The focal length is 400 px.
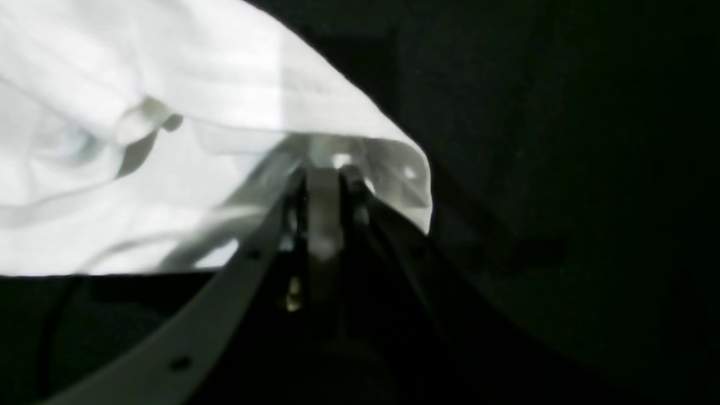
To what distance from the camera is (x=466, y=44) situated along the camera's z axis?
166 mm

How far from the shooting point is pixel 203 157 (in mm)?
126

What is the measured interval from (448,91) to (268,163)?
0.276 ft

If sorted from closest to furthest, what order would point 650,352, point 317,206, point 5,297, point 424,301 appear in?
point 424,301
point 317,206
point 5,297
point 650,352

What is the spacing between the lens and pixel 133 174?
124mm

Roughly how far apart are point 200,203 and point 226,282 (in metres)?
0.06

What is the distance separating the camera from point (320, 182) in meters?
0.11

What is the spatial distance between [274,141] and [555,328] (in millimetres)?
154

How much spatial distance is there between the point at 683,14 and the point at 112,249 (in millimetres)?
253

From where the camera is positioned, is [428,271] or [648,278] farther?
[648,278]

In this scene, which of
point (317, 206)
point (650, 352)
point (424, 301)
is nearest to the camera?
point (424, 301)

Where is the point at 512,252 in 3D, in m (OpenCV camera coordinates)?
(0.067, 0.022, 0.183)

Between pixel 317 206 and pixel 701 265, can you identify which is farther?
pixel 701 265

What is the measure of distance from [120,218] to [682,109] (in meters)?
0.24

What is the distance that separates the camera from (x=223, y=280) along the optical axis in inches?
2.90

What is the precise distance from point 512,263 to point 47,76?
0.18 meters

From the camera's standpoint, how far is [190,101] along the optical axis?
0.11 m

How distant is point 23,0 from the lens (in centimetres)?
10.3

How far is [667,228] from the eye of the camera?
7.73 inches

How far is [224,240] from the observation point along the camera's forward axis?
5.07 inches

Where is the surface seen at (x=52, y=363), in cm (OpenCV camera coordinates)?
(-12.2, 6.4, 15.1)

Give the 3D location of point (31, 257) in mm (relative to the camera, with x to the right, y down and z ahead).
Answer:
(-104, 18, 120)

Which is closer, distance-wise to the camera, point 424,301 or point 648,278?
point 424,301
